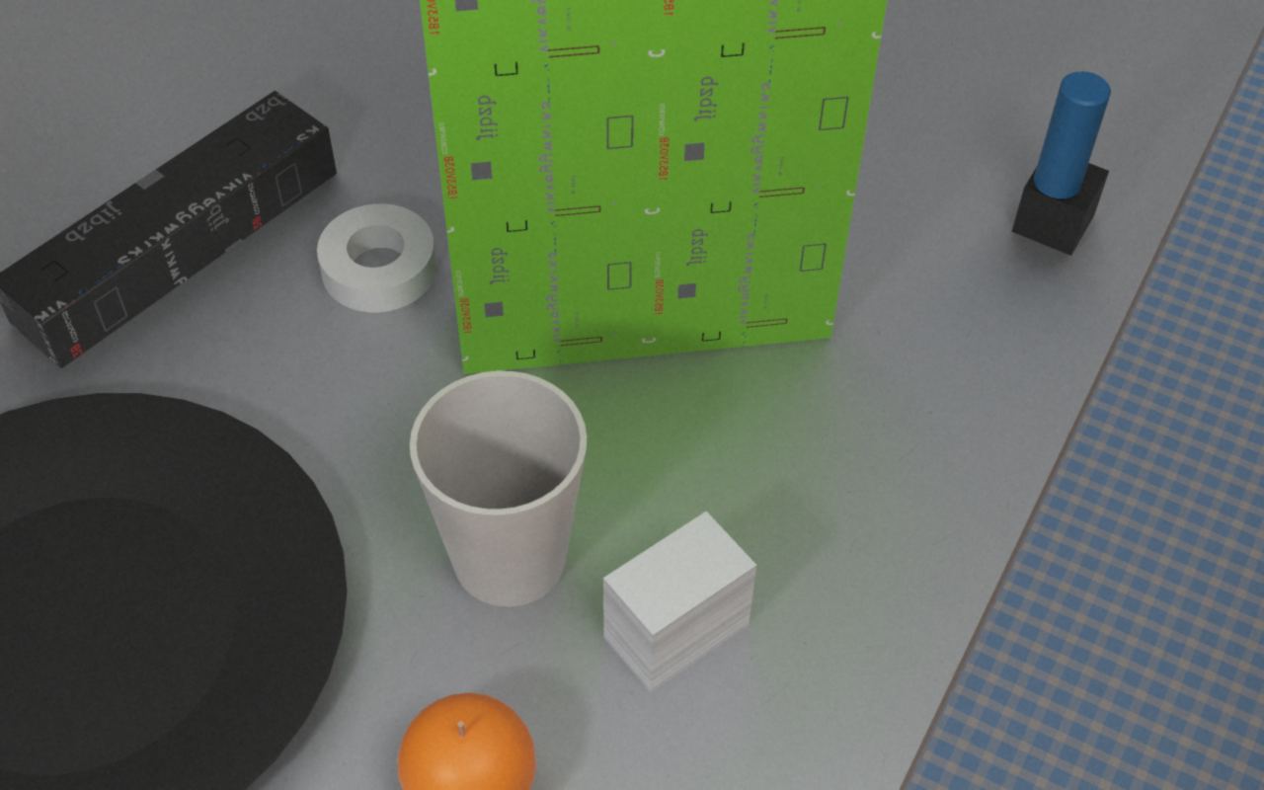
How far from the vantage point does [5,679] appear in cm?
77.5

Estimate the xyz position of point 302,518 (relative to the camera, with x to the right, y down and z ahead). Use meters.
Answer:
(-0.162, 0.061, 0.815)

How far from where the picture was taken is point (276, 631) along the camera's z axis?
78.4 centimetres

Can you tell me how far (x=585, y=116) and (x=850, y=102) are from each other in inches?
4.88

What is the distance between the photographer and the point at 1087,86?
2.862 feet

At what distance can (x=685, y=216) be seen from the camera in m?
0.814

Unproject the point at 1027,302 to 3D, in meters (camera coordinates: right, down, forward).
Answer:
(0.221, -0.052, 0.925)

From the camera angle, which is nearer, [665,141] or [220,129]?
[665,141]

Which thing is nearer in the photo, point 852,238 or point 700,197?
point 700,197

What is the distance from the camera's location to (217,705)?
0.764m

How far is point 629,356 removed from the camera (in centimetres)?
89.7

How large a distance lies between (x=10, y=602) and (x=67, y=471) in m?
0.075

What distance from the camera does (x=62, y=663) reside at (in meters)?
0.780

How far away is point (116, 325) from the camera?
904 mm

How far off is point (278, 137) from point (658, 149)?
0.274 meters

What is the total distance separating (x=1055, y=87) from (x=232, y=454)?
21.70 inches

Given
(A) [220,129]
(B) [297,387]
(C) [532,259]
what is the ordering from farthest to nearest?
(A) [220,129], (B) [297,387], (C) [532,259]

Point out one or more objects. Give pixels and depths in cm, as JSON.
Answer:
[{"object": "cylinder", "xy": [1071, 134], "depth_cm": 88.3}]
